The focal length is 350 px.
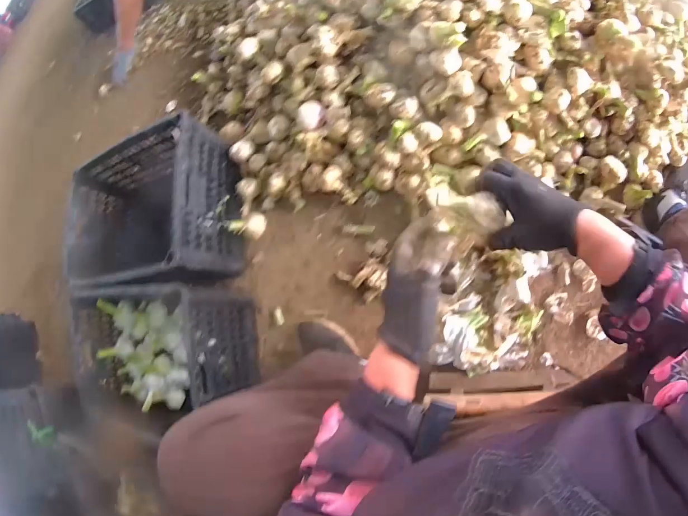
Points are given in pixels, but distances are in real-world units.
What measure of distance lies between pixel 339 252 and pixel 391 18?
0.48 m

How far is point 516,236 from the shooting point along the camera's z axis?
1.084 feet

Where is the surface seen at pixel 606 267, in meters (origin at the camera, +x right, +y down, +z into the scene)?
(0.264, 0.012, 0.277)

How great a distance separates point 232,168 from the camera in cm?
73.2

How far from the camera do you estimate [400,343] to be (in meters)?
0.32

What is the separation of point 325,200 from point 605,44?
66.6 cm

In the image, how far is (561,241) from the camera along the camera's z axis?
0.31 m

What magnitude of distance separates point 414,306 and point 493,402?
10.65 inches

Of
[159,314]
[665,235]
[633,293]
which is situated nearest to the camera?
[633,293]

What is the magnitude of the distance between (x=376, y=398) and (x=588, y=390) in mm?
256

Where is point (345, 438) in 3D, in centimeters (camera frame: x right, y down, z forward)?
(-0.5, 16.3, 28.3)

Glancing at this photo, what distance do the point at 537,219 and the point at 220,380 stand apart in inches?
23.48

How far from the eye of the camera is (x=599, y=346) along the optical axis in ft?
1.82

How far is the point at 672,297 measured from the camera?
0.22 meters

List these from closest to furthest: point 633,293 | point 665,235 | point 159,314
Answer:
point 633,293 → point 665,235 → point 159,314

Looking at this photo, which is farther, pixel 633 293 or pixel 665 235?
pixel 665 235

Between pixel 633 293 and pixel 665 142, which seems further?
pixel 665 142

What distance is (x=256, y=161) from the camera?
72.8 cm

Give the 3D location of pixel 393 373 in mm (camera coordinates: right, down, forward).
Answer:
(44, 112, 317)

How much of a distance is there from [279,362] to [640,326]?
2.205ft

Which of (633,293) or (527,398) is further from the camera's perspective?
(527,398)

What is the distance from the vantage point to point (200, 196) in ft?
2.05

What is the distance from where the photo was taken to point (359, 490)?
0.27m
